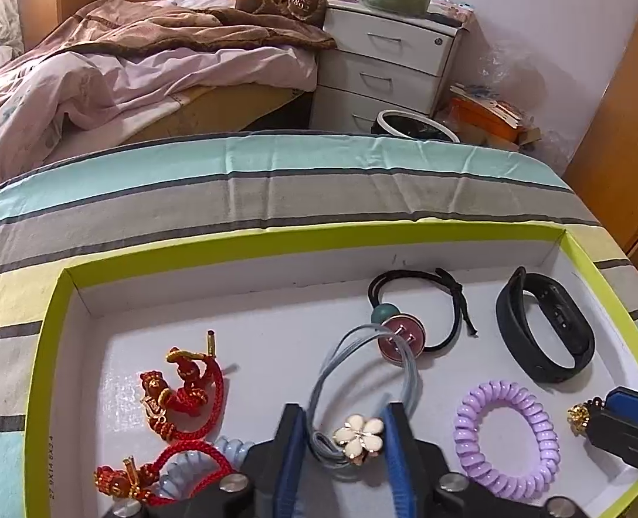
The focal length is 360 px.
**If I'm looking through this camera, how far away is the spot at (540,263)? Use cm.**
20.5 centimetres

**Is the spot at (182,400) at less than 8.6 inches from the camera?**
yes

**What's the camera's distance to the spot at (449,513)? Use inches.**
2.4 inches

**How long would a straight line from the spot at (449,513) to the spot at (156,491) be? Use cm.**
9.3 centimetres

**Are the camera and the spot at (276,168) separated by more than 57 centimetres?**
no

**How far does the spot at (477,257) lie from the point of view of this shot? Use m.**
0.190 metres

